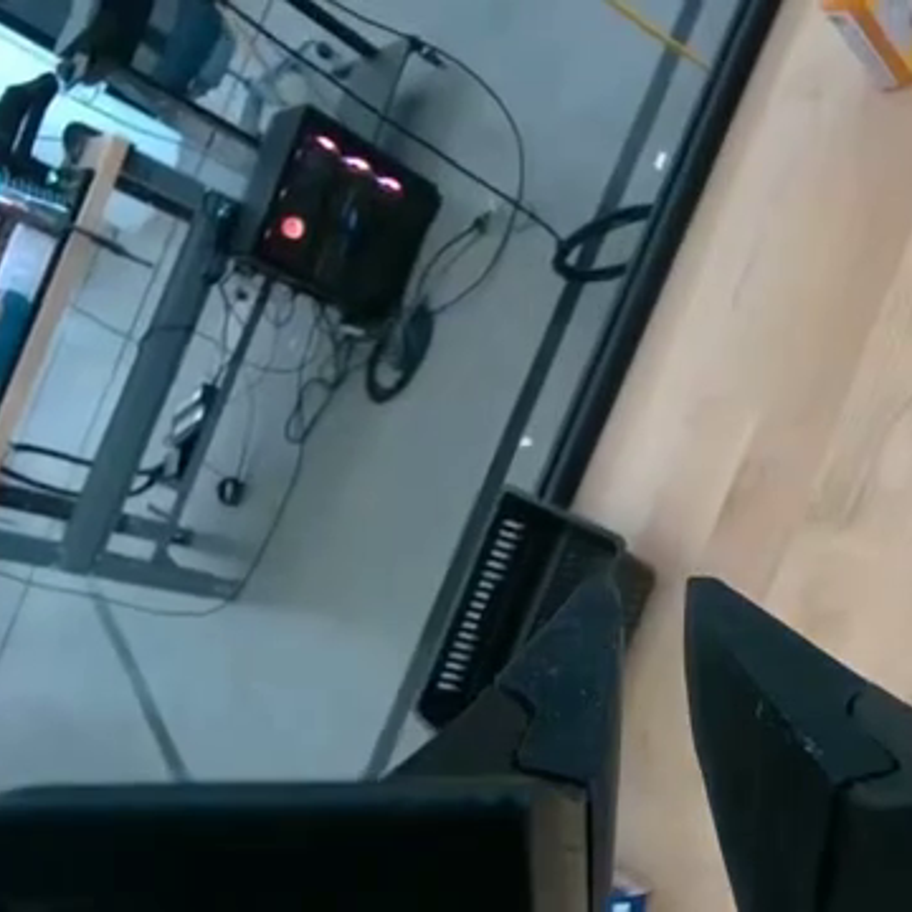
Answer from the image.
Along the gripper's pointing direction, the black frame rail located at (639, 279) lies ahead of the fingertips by 17.6 inches.
